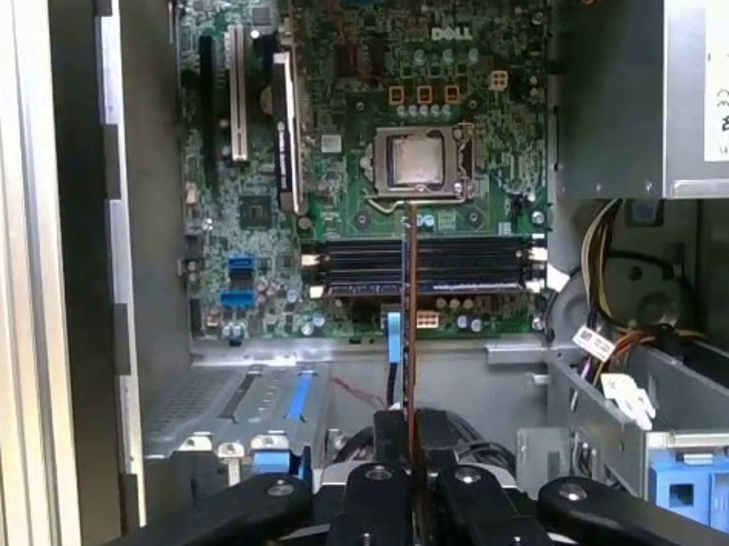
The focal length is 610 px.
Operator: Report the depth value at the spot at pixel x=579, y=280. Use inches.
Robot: 16.6
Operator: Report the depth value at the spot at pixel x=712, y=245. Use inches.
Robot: 15.8
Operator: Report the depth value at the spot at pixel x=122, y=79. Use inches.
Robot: 9.9
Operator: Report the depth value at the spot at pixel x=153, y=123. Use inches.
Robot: 13.9
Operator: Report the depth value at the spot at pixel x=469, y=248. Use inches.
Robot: 15.9
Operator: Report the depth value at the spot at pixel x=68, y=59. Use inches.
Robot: 9.7
